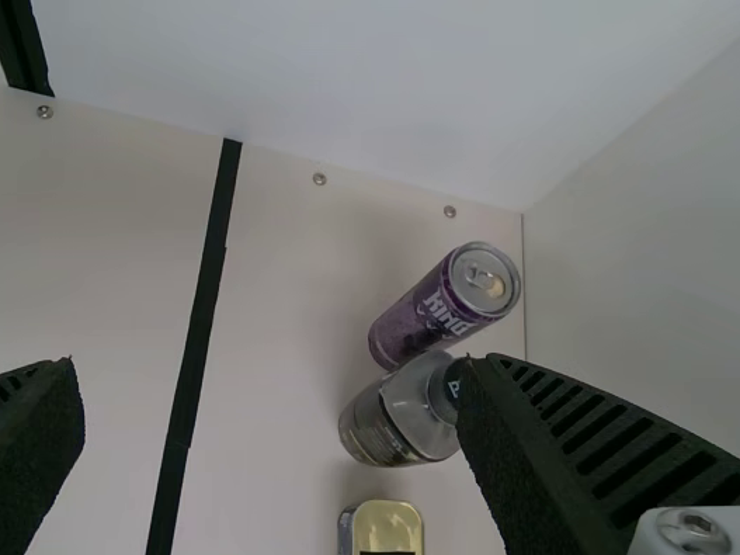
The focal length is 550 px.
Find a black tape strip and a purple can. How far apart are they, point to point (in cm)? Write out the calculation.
Black tape strip: at (10, 21), depth ≈ 42.6 cm
Purple can: at (472, 288), depth ≈ 36.3 cm
Gap across the image ≈ 40.3 cm
Depth gap = 42.6 - 36.3 = 6.3 cm
Distance = sqrt(gap across the image^2 + depth gap^2) = sqrt(40.3^2 + 6.3^2) = 40.8 cm
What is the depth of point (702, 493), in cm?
6.7
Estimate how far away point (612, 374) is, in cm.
43.2
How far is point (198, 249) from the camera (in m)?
0.49
